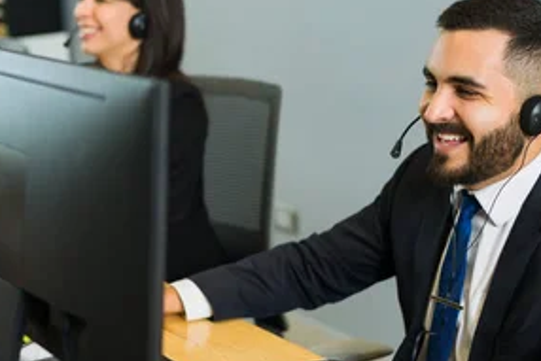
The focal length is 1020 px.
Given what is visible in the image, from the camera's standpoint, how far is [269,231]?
2.18 m

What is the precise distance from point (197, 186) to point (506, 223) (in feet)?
3.00

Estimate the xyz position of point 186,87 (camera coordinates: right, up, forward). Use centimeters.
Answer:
(-19, 20, 224)

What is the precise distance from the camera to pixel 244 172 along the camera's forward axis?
2.22 m

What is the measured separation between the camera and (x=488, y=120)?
4.96ft

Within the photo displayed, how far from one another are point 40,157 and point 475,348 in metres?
0.76

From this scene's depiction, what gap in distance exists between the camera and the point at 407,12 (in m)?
2.78

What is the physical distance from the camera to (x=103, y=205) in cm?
91

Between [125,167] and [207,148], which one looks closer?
[125,167]

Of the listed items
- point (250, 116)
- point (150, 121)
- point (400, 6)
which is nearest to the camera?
point (150, 121)

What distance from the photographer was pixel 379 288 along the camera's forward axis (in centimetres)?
301

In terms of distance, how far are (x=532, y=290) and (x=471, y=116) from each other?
269 millimetres

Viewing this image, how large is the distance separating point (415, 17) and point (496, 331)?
145cm

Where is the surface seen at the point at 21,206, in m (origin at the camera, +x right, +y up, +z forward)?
(-0.25, -0.03, 1.03)

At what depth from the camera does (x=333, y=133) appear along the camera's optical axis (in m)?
3.09

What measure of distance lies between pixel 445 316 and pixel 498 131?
29 cm

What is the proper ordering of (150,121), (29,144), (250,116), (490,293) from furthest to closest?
(250,116) > (490,293) > (29,144) > (150,121)

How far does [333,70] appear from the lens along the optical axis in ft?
10.00

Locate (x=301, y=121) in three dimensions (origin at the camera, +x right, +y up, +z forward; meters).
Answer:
(0.10, 0.18, 3.20)

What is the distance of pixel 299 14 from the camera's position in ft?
10.3

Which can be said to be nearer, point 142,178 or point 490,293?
point 142,178

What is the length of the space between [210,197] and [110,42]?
0.48 meters

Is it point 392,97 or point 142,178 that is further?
point 392,97
